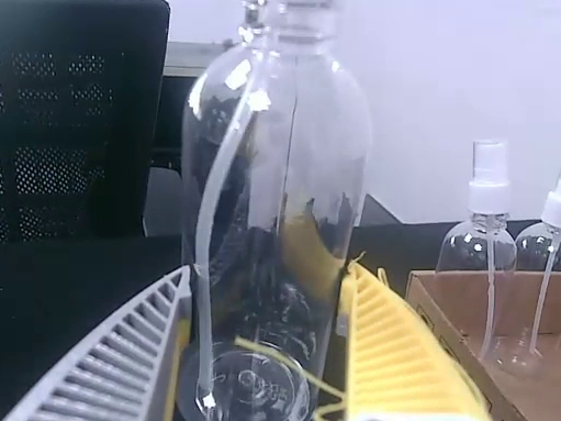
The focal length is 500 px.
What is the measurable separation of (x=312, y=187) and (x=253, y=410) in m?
0.06

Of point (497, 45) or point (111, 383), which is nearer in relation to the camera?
point (111, 383)

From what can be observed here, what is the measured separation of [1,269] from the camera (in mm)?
437

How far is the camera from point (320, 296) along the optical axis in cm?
12.2

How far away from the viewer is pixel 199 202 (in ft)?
0.37

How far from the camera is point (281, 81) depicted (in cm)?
10.2

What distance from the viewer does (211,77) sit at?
0.358 ft

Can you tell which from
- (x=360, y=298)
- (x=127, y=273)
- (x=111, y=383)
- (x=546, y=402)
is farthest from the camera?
(x=127, y=273)

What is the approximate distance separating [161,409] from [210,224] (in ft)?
0.13

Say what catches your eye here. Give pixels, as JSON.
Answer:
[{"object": "upright clear plastic bottle", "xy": [275, 188]}]

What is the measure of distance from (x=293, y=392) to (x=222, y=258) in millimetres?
41

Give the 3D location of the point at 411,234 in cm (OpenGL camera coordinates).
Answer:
(14.1, -2.6, -54.3)

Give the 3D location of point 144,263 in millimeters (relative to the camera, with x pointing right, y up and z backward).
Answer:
(-127, -49, -463)

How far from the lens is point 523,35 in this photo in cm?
86.3

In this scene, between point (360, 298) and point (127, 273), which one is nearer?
point (360, 298)

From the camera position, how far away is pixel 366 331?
10.6cm

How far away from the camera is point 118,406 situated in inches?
3.36

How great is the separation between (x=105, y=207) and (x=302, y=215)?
57.7 cm
